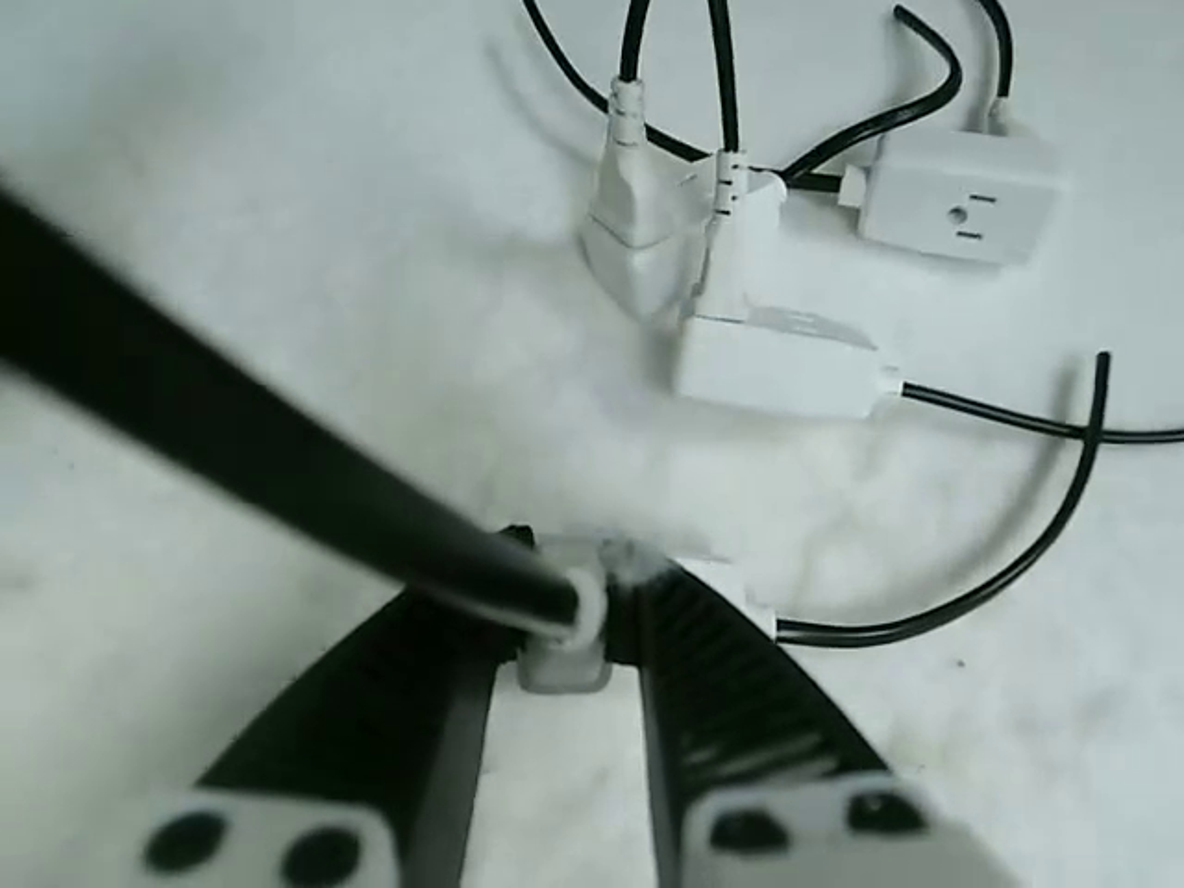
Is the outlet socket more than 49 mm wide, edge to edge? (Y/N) N
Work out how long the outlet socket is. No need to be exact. ~48 mm
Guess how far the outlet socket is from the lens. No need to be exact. ~226 mm
